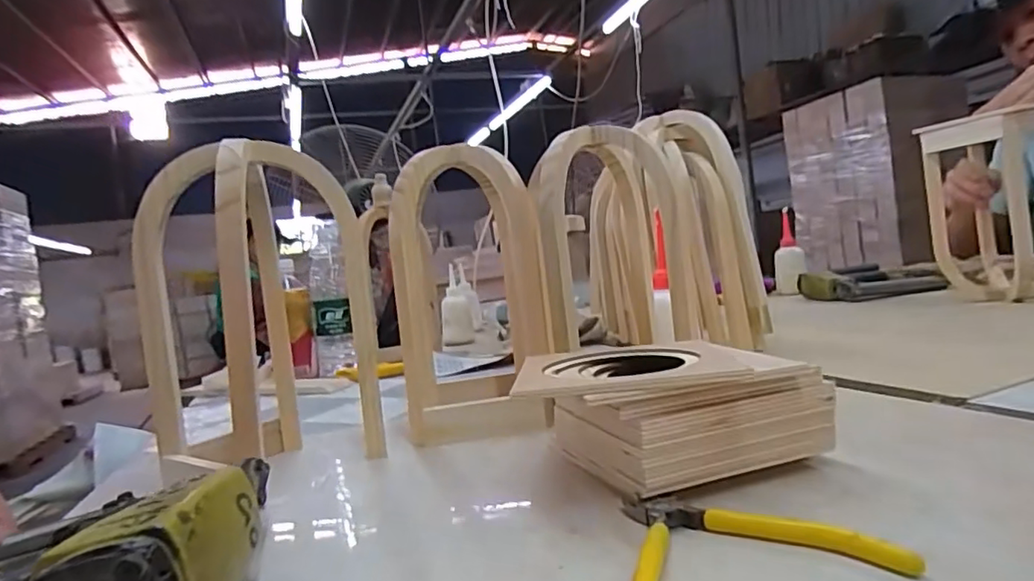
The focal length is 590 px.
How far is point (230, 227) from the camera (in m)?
0.398
